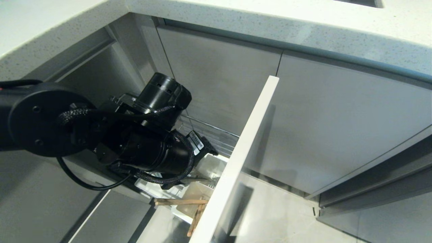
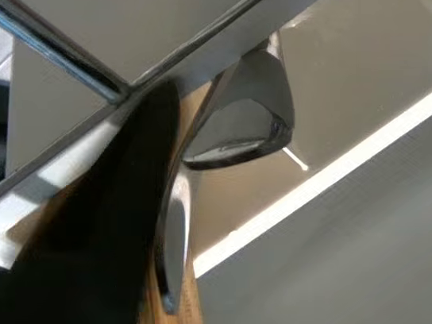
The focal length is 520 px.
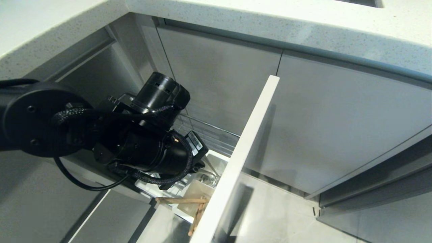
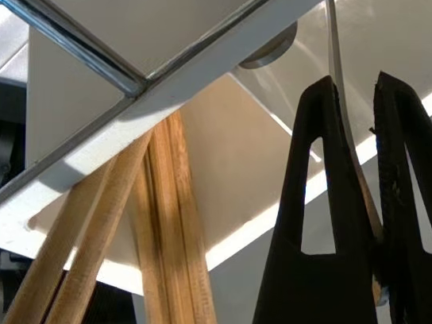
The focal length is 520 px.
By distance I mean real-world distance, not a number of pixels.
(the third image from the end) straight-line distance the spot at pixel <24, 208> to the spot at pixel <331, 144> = 8.9 cm
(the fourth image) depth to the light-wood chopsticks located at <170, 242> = 17.5 cm
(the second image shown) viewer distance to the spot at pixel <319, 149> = 16.6 cm
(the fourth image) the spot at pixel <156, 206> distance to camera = 18.0 cm
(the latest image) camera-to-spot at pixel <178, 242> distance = 17.6 cm
